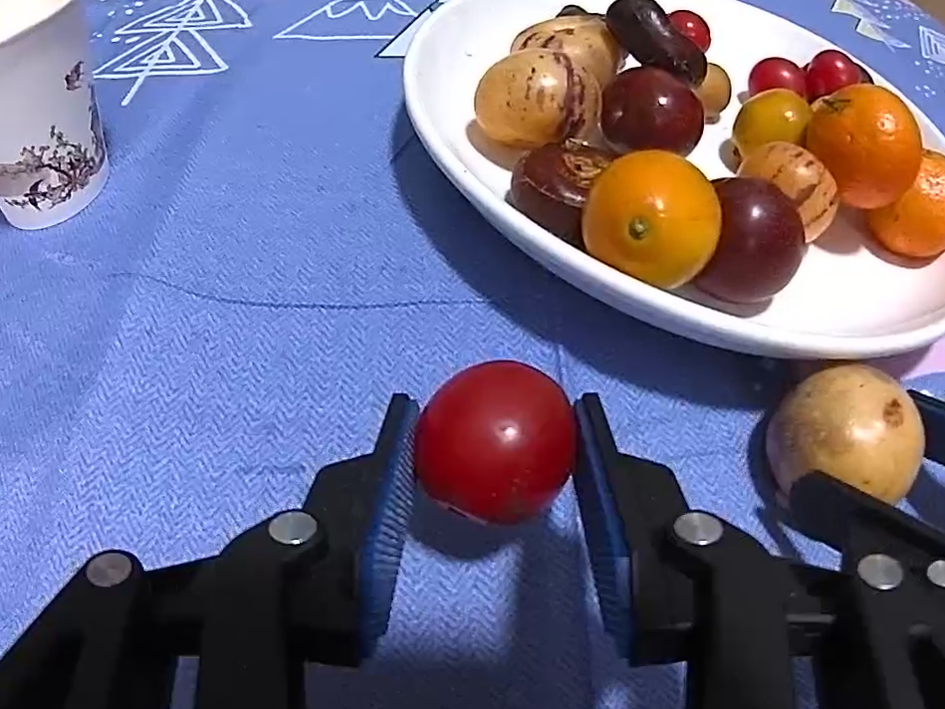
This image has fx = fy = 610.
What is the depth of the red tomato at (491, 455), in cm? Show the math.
Physical size ≈ 3.0 cm
Edges: (471, 518), (522, 364)
Size in pixels = √((522 - 471)² + (518 - 364)²) = 162 px
Depth = focal length · physical size / size in pixels = 610 · 3.0 / 162 = 11.3 cm
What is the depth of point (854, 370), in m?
0.140
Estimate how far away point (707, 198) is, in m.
0.153
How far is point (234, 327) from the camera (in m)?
0.172
